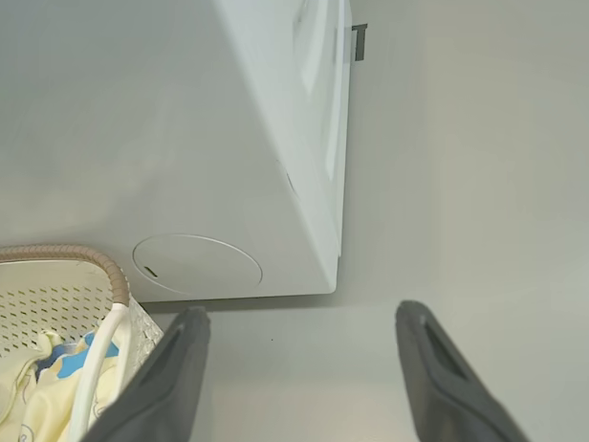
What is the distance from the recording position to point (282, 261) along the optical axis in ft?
1.220

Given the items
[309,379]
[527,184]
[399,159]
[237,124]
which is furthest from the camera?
[399,159]

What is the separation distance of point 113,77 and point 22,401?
30.5 centimetres

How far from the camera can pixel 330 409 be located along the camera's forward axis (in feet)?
1.239

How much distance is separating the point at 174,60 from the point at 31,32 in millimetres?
66

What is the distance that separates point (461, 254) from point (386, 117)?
0.679 feet

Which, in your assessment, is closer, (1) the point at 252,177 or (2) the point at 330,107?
(1) the point at 252,177

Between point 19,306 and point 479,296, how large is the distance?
41.8cm

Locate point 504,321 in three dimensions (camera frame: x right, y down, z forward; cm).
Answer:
(17.4, 8.4, 38.4)

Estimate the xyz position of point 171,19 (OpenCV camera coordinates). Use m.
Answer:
(-0.053, -0.087, 0.212)

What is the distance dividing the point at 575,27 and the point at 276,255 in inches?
18.93

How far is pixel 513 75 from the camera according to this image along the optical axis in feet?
1.806

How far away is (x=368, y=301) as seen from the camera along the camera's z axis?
427mm

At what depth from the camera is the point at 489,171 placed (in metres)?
0.479

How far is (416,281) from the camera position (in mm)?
427

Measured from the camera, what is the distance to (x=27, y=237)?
1.238 feet

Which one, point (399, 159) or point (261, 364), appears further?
point (399, 159)

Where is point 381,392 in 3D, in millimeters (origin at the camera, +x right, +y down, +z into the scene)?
(70, 140, 376)

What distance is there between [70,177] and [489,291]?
13.32 inches

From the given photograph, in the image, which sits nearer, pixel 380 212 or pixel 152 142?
pixel 152 142

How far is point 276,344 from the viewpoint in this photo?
0.426 meters

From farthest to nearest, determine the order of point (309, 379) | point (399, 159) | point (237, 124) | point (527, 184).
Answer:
point (399, 159)
point (527, 184)
point (309, 379)
point (237, 124)

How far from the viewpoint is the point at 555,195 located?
443mm
